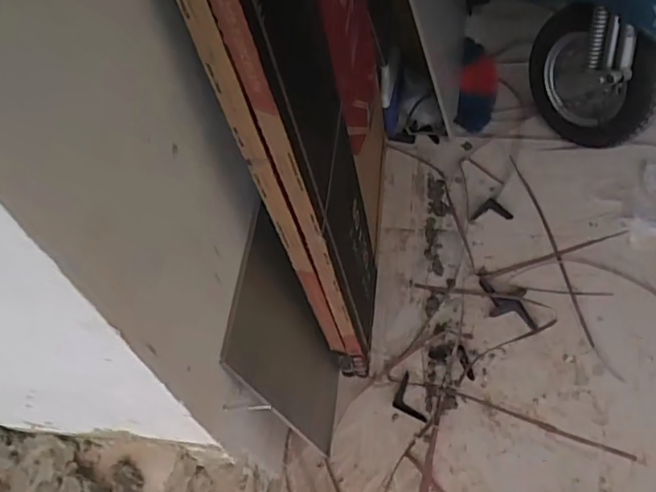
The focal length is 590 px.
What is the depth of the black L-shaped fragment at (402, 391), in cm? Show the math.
Edges: (405, 372), (426, 423)
True span ≈ 10.9 cm
Apparent span = √((426 − 405)² + (423 − 372)²) = 55 px
Distance from the camera = focal length × true span / apparent span = 590 × 10.9 / 55 = 116.9 cm
